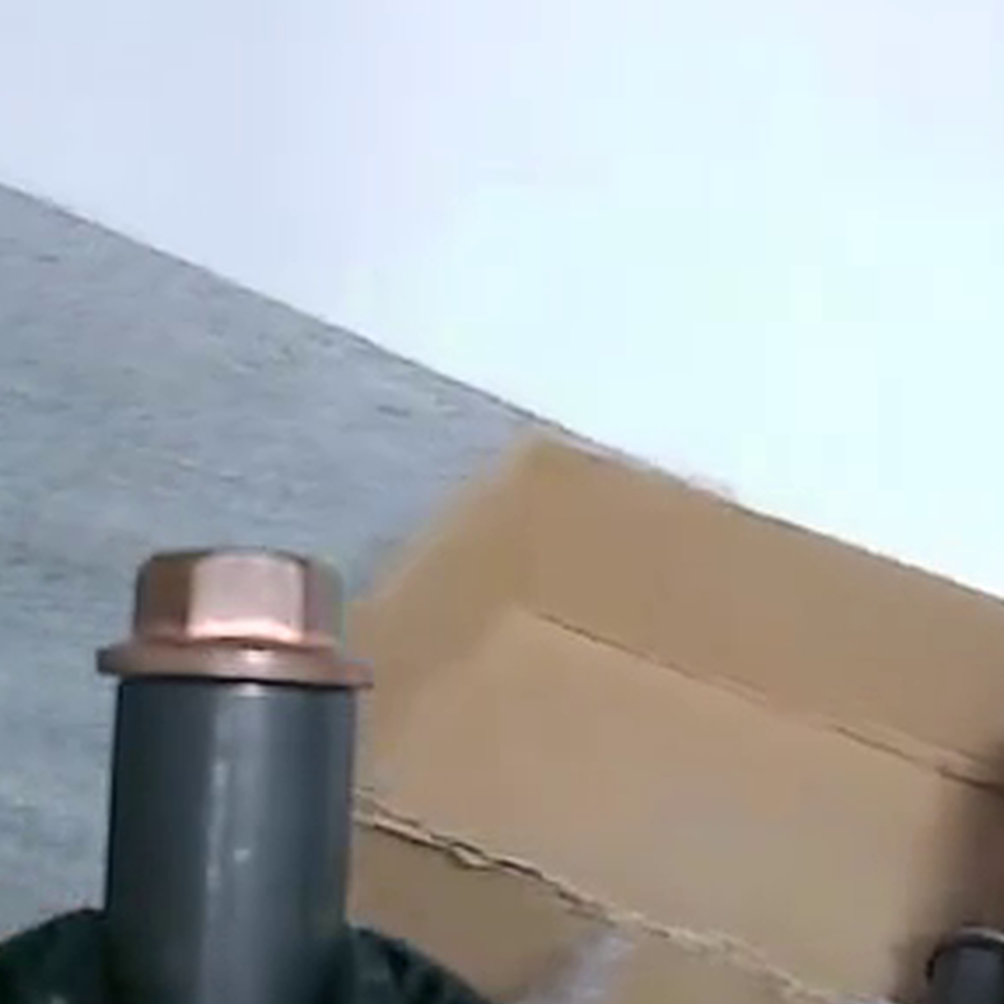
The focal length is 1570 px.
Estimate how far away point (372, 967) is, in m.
0.120
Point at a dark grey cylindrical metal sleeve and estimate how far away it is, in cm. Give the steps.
Pixel: (236, 771)
Endpoints: (107, 925), (341, 937)
Apparent span = sqrt((341 - 107)^2 + (937 - 925)^2) = 234 px
Physical span: about 1.8 cm
Distance = focal length * physical span / apparent span = 1570 * 1.8 / 234 = 12.1 cm
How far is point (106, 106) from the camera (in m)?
0.565
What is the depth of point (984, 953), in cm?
30.0
